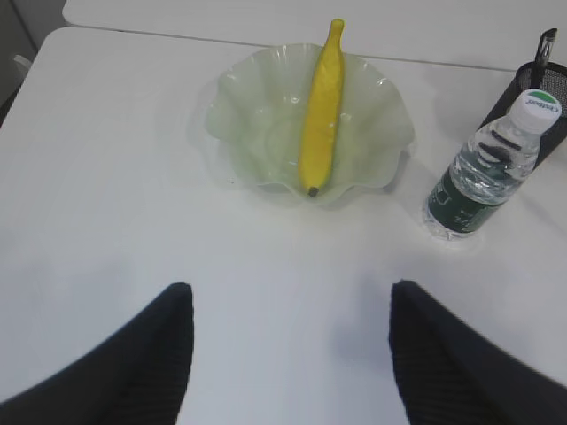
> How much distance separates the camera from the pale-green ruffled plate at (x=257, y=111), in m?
0.51 metres
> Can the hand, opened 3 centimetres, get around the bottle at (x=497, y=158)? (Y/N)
N
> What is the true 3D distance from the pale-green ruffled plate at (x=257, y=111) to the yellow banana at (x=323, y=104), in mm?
80 millimetres
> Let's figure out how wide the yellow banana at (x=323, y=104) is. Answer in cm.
4 centimetres
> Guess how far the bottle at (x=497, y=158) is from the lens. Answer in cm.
36 centimetres
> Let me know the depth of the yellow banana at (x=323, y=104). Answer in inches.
19 inches
